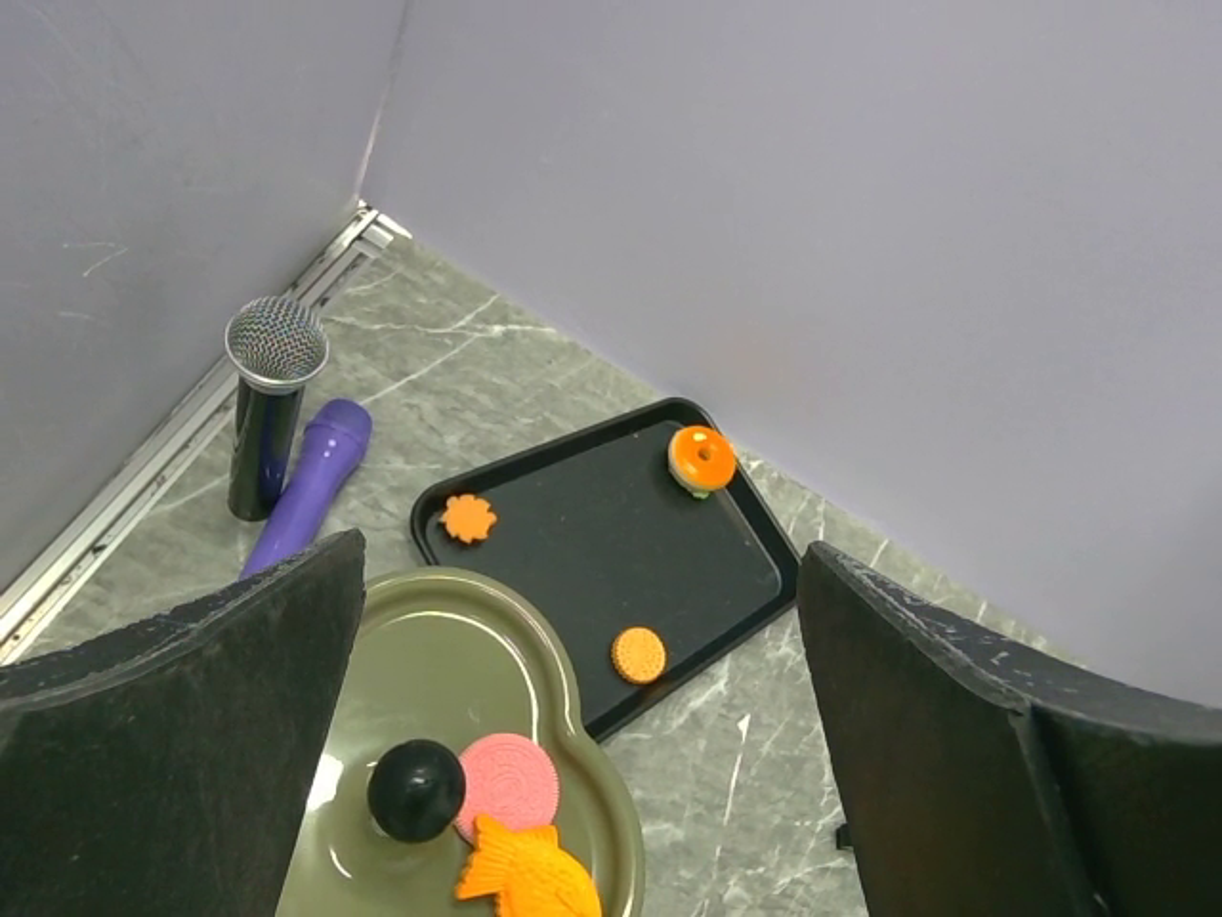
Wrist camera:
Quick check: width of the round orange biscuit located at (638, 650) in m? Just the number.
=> 0.048
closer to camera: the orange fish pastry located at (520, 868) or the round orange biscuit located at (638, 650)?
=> orange fish pastry
